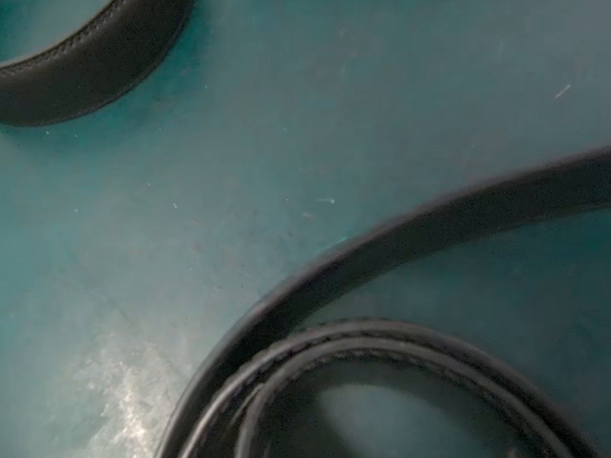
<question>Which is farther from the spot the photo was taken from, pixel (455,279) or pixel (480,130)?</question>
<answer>pixel (480,130)</answer>
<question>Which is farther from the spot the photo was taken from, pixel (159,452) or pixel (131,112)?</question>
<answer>pixel (131,112)</answer>
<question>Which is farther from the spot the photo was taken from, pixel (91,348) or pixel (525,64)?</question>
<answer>pixel (525,64)</answer>
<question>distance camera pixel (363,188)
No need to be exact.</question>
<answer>15 cm</answer>
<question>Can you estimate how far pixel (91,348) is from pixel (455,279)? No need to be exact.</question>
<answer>13 cm</answer>
